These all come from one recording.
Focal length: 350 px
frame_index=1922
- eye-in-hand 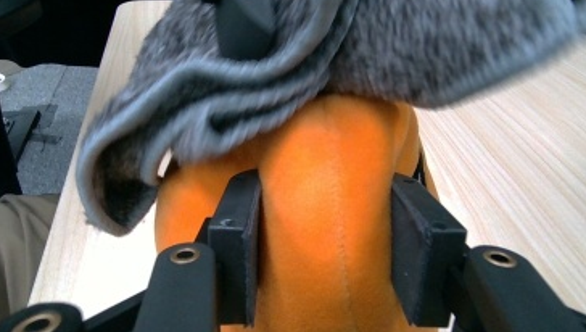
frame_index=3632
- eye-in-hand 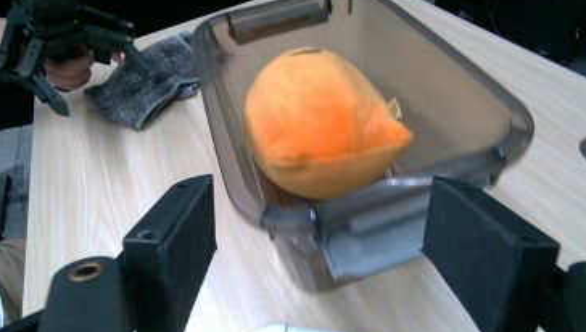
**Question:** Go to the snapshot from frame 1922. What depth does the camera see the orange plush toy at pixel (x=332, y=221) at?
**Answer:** about 81 mm

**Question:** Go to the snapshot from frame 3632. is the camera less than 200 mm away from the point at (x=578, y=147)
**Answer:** no

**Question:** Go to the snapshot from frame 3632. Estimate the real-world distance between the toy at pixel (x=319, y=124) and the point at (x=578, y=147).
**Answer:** about 266 mm

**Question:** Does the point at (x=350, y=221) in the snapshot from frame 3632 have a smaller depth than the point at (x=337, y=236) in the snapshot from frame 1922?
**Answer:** no

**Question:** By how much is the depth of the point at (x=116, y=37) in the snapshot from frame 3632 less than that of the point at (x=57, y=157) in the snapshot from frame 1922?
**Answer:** 773 mm

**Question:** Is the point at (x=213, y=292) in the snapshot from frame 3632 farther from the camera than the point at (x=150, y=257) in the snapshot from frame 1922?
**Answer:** yes

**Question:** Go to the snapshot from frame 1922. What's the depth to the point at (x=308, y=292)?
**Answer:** about 80 mm

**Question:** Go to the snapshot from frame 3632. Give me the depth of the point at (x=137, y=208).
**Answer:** about 339 mm

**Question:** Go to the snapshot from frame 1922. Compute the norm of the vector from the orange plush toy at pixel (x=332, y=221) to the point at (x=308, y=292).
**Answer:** about 17 mm

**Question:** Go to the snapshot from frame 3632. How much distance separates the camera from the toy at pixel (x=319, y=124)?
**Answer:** about 241 mm

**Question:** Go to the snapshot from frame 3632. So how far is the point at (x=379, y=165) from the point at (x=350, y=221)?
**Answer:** about 101 mm

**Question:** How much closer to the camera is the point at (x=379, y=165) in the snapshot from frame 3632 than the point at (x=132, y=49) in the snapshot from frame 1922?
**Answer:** 113 mm

